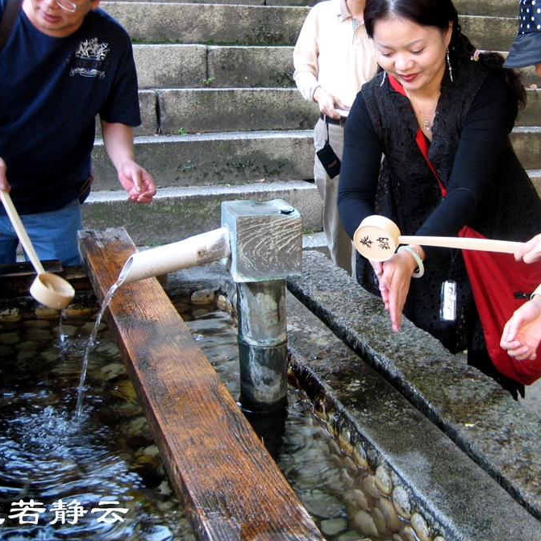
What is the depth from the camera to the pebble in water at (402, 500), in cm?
152.1
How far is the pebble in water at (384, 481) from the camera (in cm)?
158.9
